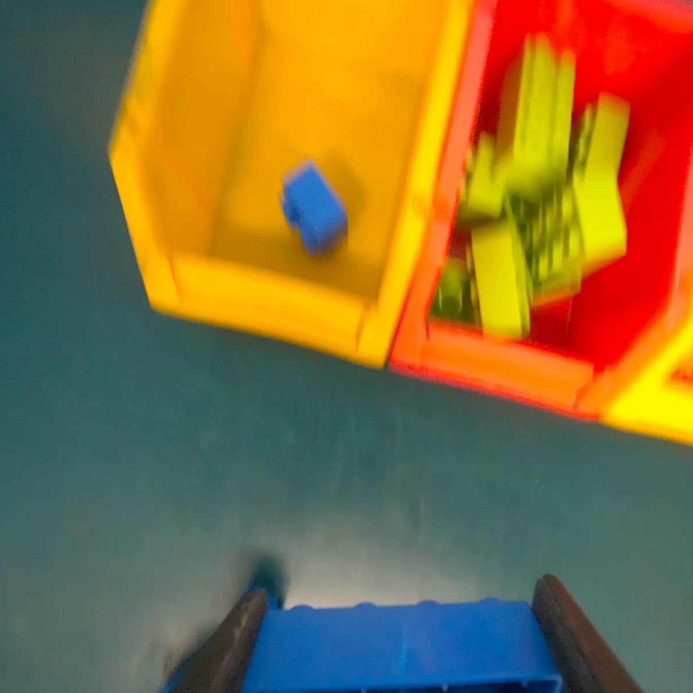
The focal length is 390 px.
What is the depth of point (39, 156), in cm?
21.7
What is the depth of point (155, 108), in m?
0.149
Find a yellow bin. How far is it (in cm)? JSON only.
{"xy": [262, 85], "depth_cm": 22.7}
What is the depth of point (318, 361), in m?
0.229
